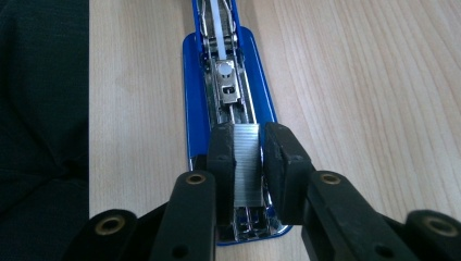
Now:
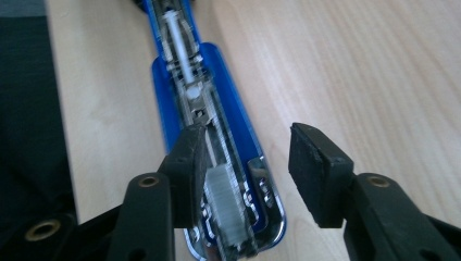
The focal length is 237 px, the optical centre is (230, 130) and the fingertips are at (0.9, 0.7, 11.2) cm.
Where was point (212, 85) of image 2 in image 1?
[243, 68]
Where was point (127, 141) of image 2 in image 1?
[148, 111]
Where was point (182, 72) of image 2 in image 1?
[216, 48]
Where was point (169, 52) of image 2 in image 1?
[205, 28]
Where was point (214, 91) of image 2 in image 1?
[244, 74]
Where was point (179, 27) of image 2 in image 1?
[219, 5]
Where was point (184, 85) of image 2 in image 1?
[216, 61]
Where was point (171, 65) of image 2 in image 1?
[206, 41]
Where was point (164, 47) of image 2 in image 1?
[203, 22]
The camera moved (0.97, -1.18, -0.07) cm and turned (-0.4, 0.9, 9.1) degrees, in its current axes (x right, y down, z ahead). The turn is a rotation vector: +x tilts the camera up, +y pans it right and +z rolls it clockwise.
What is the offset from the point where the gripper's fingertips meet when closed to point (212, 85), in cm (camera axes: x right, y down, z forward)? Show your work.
In image 1: (243, 68)
Lens distortion: small
Without the rotation = (243, 68) rotated by (0.4, -0.9, -9.1) degrees = (229, 65)
Disparity in y = 65 - 85 = -20 px
Pixels from centre = 65 - 130 = -65 px
Depth = (focal length * move down - pixels from centre * move ahead) / disparity = (237 * (-1.18) - (-65) * (-0.07)) / (-20) = (-279.66 - 4.55) / (-20) = -284.21 / (-20) = 14.2 cm
Right of the camera = (x - centre x) * depth / focal length = (212 - 230) * 14.2 / 237 = -1.1 cm
Down from the camera = (y - centre y) * depth / focal length = (85 - 130) * 14.2 / 237 = -2.7 cm
From the fingertips = (right, down, depth) - fingertips = (-1.1, -2.7, 14.2) - (0.9, 0.7, 11.2) = (-2.0, -3.4, 3.0) cm
Between the fingers? no
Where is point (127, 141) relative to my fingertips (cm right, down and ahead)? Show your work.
In image 1: (148, 111)
Lens distortion: small
Without the rotation = (148, 111) rotated by (0.4, -0.9, -9.1) degrees = (142, 123)
Disparity in y = 123 - 141 = -18 px
Pixels from centre = 123 - 130 = -7 px
Depth = (focal length * move down - pixels from centre * move ahead) / disparity = (237 * (-1.18) - (-7) * (-0.07)) / (-18) = (-279.66 - 0.49) / (-18) = -280.15 / (-18) = 15.6 cm
Right of the camera = (x - centre x) * depth / focal length = (127 - 230) * 15.6 / 237 = -6.8 cm
Down from the camera = (y - centre y) * depth / focal length = (141 - 130) * 15.6 / 237 = 0.7 cm
From the fingertips = (right, down, depth) - fingertips = (-6.8, 0.7, 15.6) - (0.9, 0.7, 11.2) = (-7.7, 0.0, 4.4) cm
Between the fingers? no
